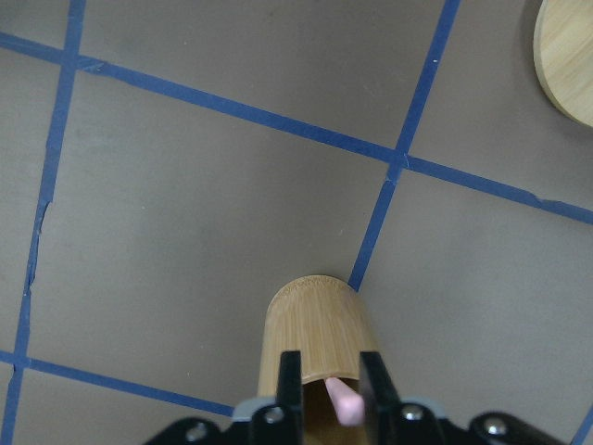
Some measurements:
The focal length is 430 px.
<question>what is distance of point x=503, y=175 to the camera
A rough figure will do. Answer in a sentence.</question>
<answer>The camera sees point x=503, y=175 at a depth of 32 cm.</answer>
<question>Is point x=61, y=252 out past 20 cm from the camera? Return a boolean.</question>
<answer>True</answer>
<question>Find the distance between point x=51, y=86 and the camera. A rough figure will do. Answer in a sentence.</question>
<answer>The camera sees point x=51, y=86 at a depth of 29 cm.</answer>
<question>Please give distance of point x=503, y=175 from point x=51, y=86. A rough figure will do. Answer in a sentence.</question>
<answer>From point x=503, y=175 to point x=51, y=86 it is 33 cm.</answer>
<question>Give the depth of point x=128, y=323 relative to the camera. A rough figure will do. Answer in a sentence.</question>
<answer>The distance from the camera to point x=128, y=323 is 34 cm.</answer>
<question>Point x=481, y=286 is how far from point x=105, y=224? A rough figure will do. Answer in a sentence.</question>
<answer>A string stretched from point x=105, y=224 to point x=481, y=286 would measure 29 cm.</answer>
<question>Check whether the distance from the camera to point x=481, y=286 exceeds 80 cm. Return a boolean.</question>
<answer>False</answer>
